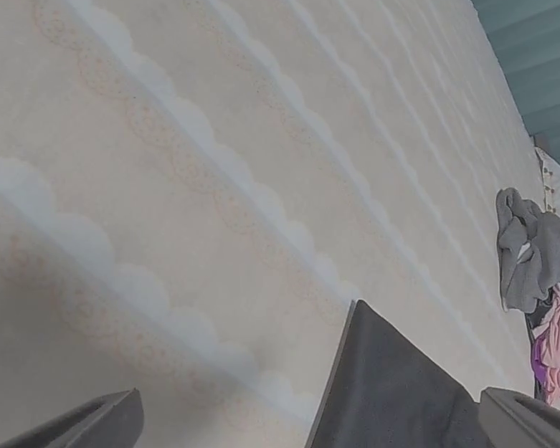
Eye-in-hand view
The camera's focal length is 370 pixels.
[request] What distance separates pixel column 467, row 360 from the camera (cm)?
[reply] 36.0
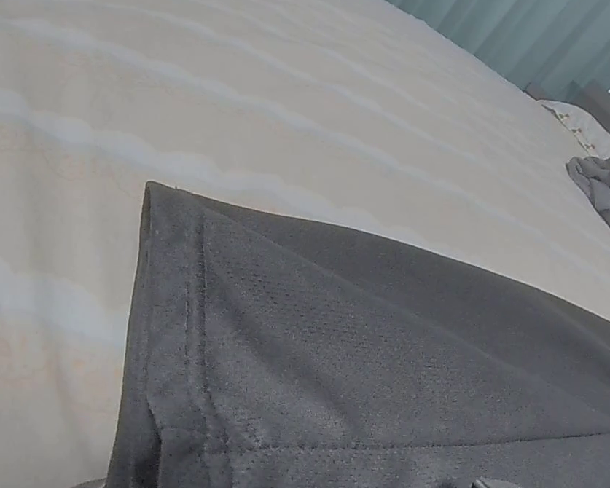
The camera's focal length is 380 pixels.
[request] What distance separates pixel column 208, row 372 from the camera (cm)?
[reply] 10.4
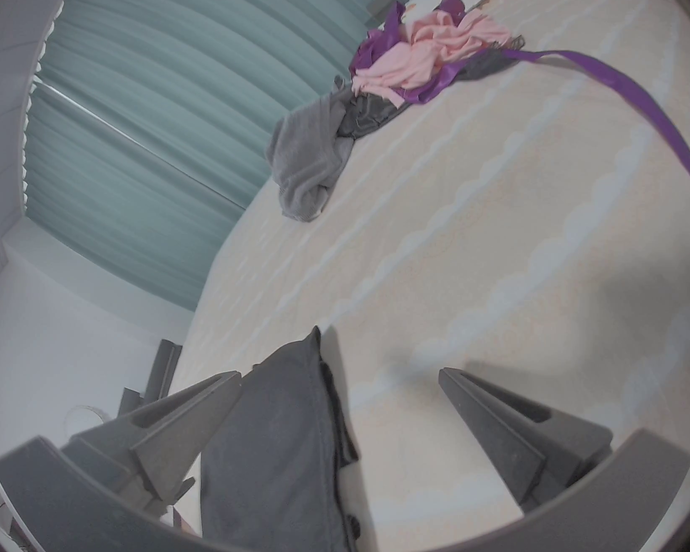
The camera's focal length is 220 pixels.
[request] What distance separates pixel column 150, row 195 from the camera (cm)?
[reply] 128.3
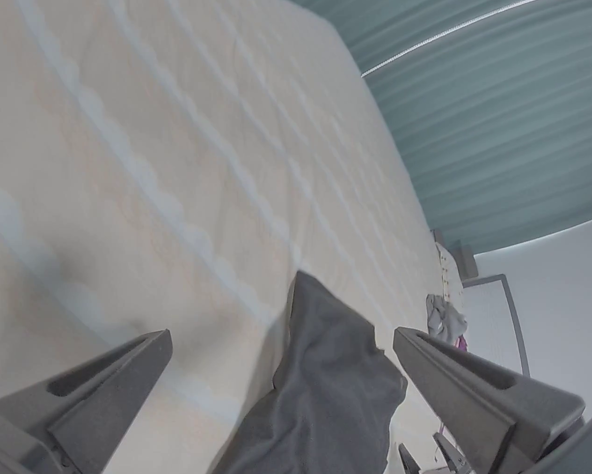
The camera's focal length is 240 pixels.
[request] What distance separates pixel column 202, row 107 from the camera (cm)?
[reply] 17.8
